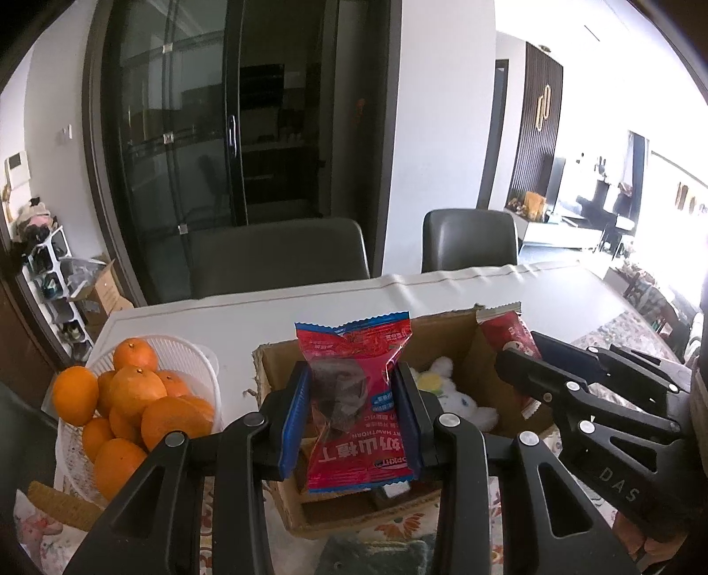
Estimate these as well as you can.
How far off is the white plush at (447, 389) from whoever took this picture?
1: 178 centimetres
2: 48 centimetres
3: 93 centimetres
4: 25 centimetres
4: 25 centimetres
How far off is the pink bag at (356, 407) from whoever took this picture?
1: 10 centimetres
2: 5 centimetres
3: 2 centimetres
1: 10 centimetres
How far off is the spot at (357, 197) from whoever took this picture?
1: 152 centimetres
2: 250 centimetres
1: 152 centimetres
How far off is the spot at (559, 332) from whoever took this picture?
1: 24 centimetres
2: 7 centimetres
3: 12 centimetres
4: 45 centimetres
4: 45 centimetres
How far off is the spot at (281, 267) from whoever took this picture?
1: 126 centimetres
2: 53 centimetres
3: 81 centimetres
2: 53 centimetres
